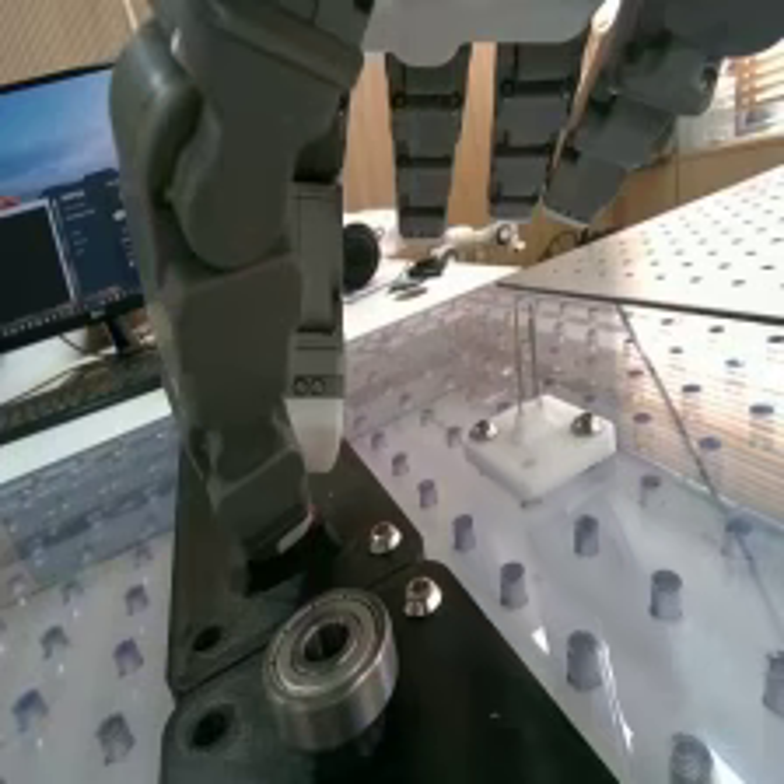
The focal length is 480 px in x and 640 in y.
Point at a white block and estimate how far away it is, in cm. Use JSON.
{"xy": [544, 449], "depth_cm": 15.7}
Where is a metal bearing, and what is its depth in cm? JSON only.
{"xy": [334, 666], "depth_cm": 8.1}
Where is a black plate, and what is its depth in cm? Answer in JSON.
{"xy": [470, 701], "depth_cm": 8.8}
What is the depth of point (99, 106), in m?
0.846
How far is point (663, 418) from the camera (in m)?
0.168
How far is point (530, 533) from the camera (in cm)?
13.9
